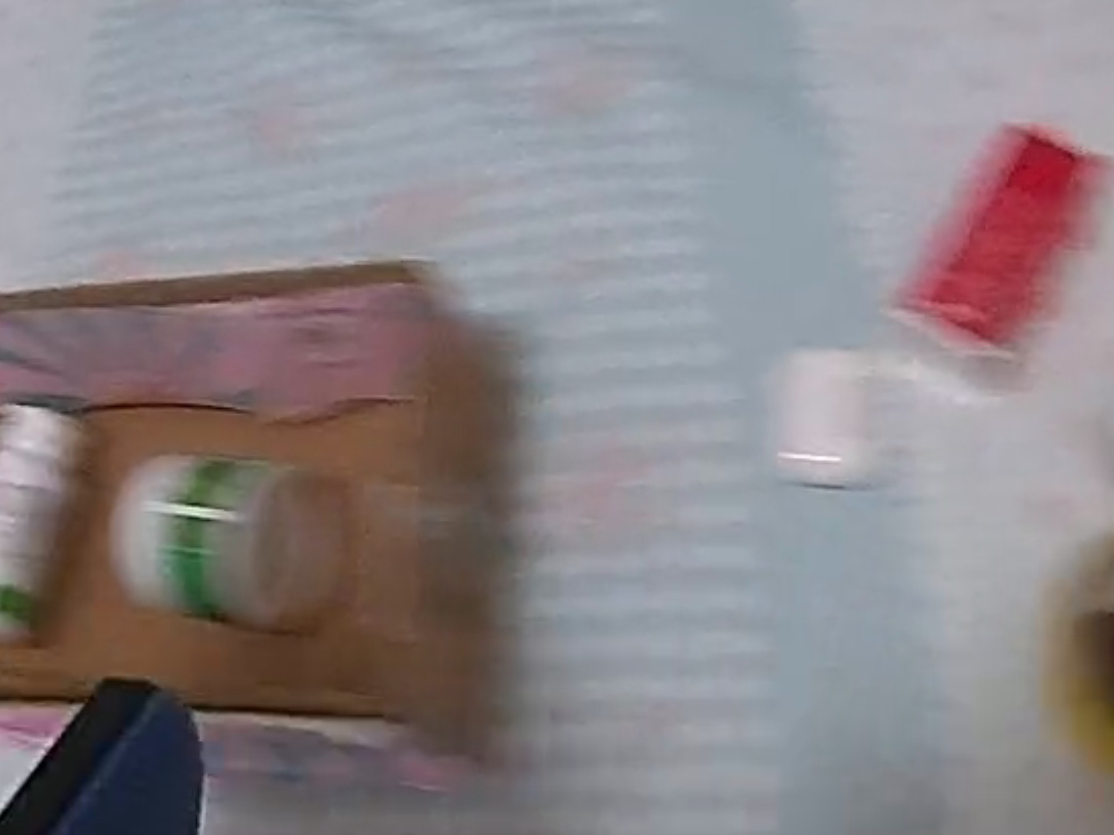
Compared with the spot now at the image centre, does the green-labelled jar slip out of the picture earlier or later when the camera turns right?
Earlier
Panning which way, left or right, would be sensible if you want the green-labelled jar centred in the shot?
Left
